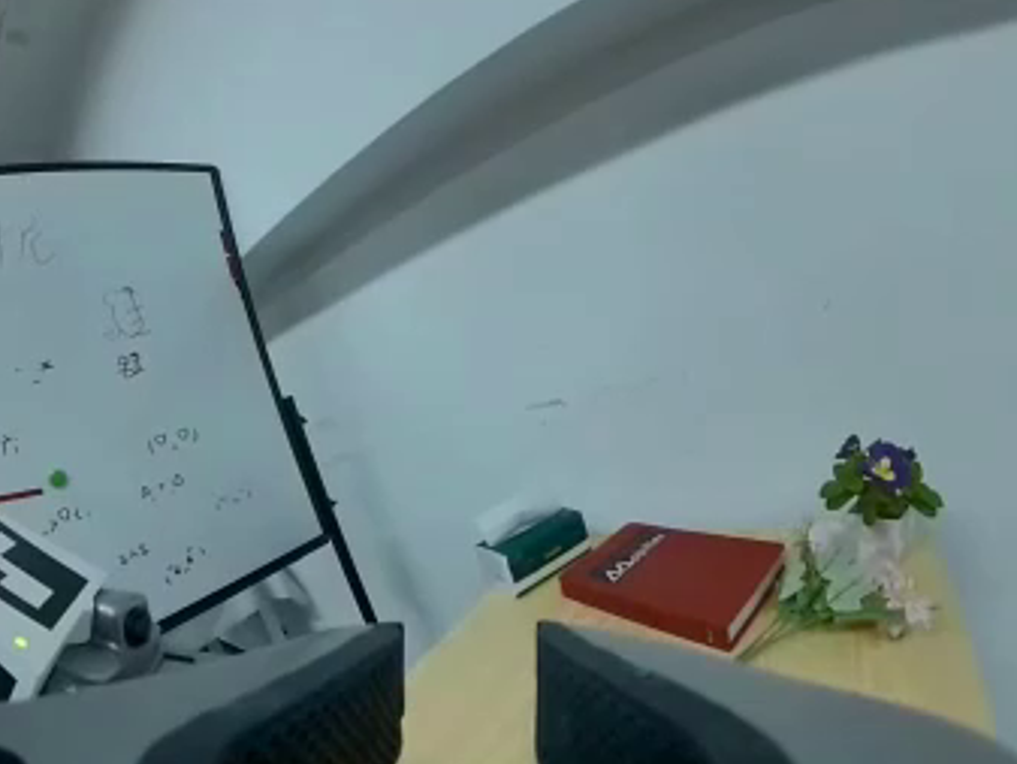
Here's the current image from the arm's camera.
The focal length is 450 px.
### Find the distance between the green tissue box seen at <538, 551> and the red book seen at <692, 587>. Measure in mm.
239 mm

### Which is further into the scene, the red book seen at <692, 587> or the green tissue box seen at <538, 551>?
the green tissue box

